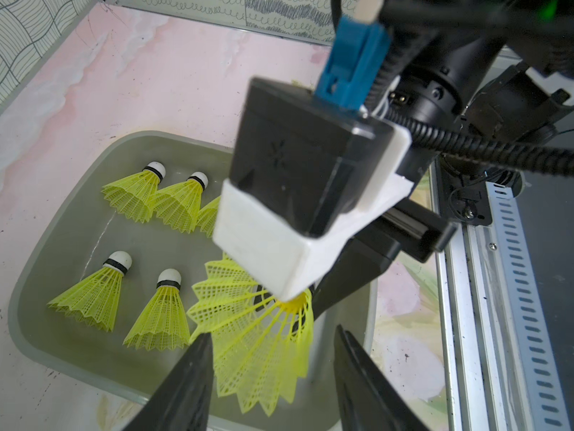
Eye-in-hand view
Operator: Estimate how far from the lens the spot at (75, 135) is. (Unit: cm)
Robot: 36.4 cm
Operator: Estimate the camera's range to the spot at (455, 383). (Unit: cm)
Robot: 29.6 cm
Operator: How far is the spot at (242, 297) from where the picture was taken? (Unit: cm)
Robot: 14.9 cm
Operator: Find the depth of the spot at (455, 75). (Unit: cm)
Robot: 12.3 cm
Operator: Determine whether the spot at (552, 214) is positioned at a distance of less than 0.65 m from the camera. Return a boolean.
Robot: True
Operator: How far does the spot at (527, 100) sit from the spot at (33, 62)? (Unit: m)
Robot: 0.770 m
